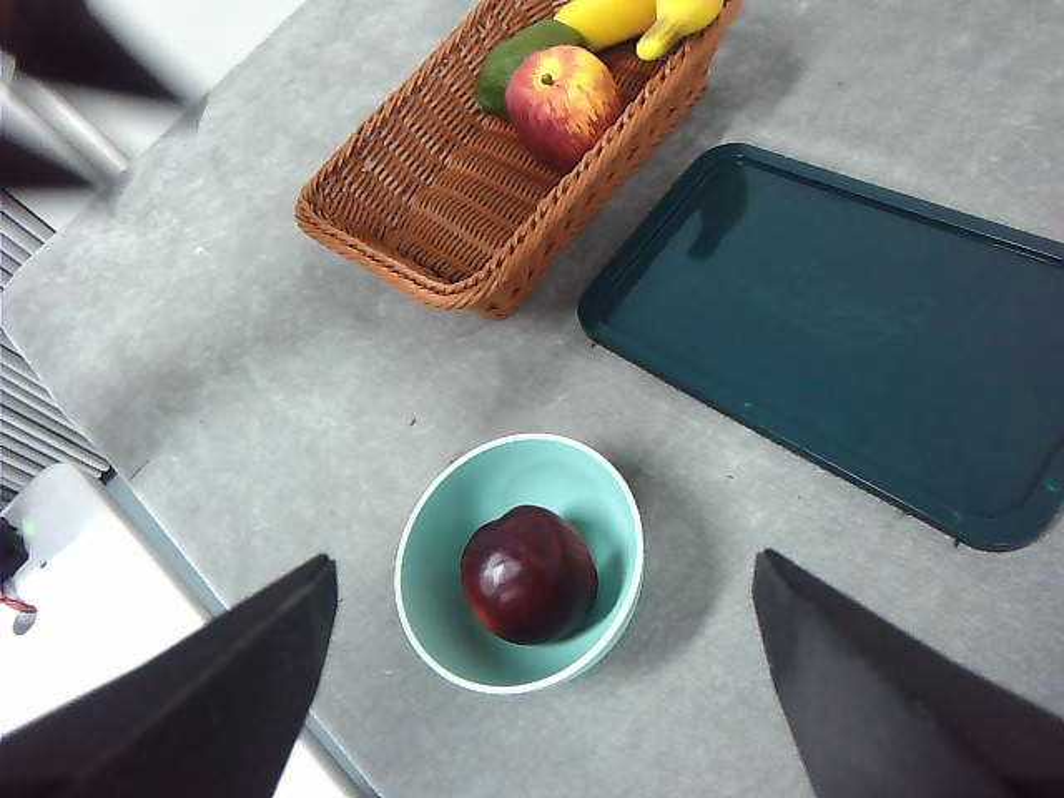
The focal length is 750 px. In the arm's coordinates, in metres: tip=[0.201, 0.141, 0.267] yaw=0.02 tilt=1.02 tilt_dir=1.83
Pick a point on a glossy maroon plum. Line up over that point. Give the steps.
Glossy maroon plum: pixel (529, 574)
Spot straight below the gripper: (751, 785)
Gap right in the image ≈ -0.070 m
Gap up in the image ≈ 0.070 m
Image right, in the arm's axes = (cos(yaw), sin(yaw)) = (cos(0.02), sin(0.02)) = (1.000, 0.020)
Image up, in the arm's axes = (-sin(yaw), cos(yaw)) = (-0.020, 1.000)
Move = gap right * image right + gap up * image up = -0.070 * (1.000, 0.020) + 0.070 * (-0.020, 1.000) = (-0.071, 0.069) m
Goal = tip + move = (0.201, 0.141) + (-0.071, 0.069) = (0.130, 0.210) m
Distance to move = sqrt((-0.071)^2 + 0.069^2) = 0.099 m
Lined up already (within 0.02 m)? 0.099 >= 0.02, so no
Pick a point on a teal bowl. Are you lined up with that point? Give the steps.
Teal bowl: pixel (586, 486)
Spot straight below the gripper: (751, 785)
Gap right in the image ≈ -0.054 m
Gap up in the image ≈ 0.127 m
Image right, in the arm's axes = (cos(yaw), sin(yaw)) = (cos(0.02), sin(0.02)) = (1.000, 0.020)
Image up, in the arm's axes = (-sin(yaw), cos(yaw)) = (-0.020, 1.000)
Move = gap right * image right + gap up * image up = -0.054 * (1.000, 0.020) + 0.127 * (-0.020, 1.000) = (-0.057, 0.126) m
Goal = tip + move = (0.201, 0.141) + (-0.057, 0.126) = (0.144, 0.267) m
Distance to move = sqrt((-0.057)^2 + 0.126^2) = 0.138 m
Lined up (within 0.02 m)? 0.138 >= 0.02, so no
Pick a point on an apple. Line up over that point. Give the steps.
Apple: pixel (564, 100)
Spot straight below the gripper: (751, 785)
Gap right in the image ≈ -0.046 m
Gap up in the image ≈ 0.363 m
Image right, in the arm's axes = (cos(yaw), sin(yaw)) = (cos(0.02), sin(0.02)) = (1.000, 0.020)
Image up, in the arm's axes = (-sin(yaw), cos(yaw)) = (-0.020, 1.000)
Move = gap right * image right + gap up * image up = -0.046 * (1.000, 0.020) + 0.363 * (-0.020, 1.000) = (-0.053, 0.362) m
Goal = tip + move = (0.201, 0.141) + (-0.053, 0.362) = (0.148, 0.503) m
Distance to move = sqrt((-0.053)^2 + 0.362^2) = 0.366 m
Lined up already (within 0.02 m)? 0.366 >= 0.02, so no
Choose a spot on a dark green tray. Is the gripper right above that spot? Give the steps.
Dark green tray: pixel (848, 341)
Spot straight below the gripper: (751, 785)
Gap right in the image ≈ 0.082 m
Gap up in the image ≈ 0.203 m
Image right, in the arm's axes = (cos(yaw), sin(yaw)) = (cos(0.02), sin(0.02)) = (1.000, 0.020)
Image up, in the arm's axes = (-sin(yaw), cos(yaw)) = (-0.020, 1.000)
Move = gap right * image right + gap up * image up = 0.082 * (1.000, 0.020) + 0.203 * (-0.020, 1.000) = (0.078, 0.205) m
Goal = tip + move = (0.201, 0.141) + (0.078, 0.205) = (0.279, 0.346) m
Distance to move = sqrt(0.078^2 + 0.205^2) = 0.219 m
Lined up (within 0.02 m)? 0.219 >= 0.02, so no
